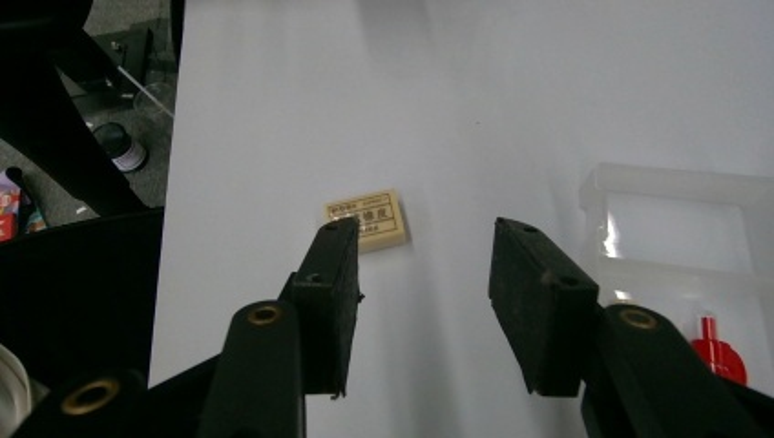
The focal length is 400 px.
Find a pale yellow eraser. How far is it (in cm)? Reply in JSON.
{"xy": [375, 207], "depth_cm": 17.2}
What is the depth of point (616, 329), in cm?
6.3
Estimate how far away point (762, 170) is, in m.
0.177
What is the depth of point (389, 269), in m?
0.174
